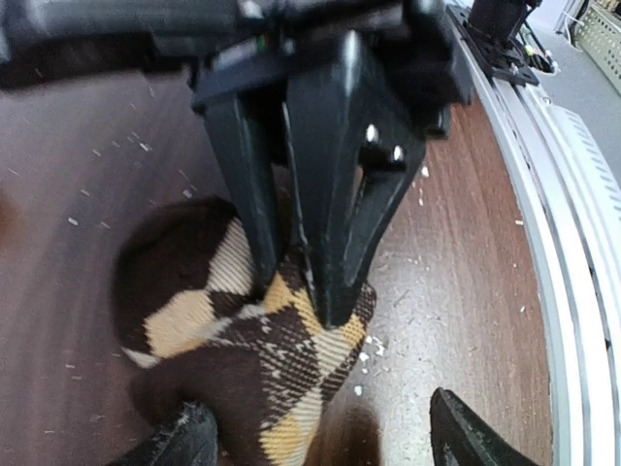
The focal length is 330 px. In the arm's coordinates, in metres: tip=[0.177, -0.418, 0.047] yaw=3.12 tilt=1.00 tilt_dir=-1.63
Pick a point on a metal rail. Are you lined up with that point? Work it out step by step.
Metal rail: pixel (572, 290)
Where the gripper would land if it went straight down: (322, 408)
Offset right in the picture: about 0.154 m
Offset up in the picture: about 0.053 m
Picture right, in the arm's axes = (cos(yaw), sin(yaw)) = (cos(3.12), sin(3.12)) = (-1.000, 0.022)
Picture up, in the arm's axes = (-sin(yaw), cos(yaw)) = (-0.022, -1.000)
Move = offset right * picture right + offset up * picture up = 0.154 * (-1.000, 0.022) + 0.053 * (-0.022, -1.000) = (-0.155, -0.050) m
Target = tip + move = (0.177, -0.418) + (-0.155, -0.050) = (0.022, -0.468) m
Length of the move = sqrt((-0.155)^2 + (-0.050)^2) = 0.163 m
Lined up (within 0.02 m)? 0.163 >= 0.02, so no
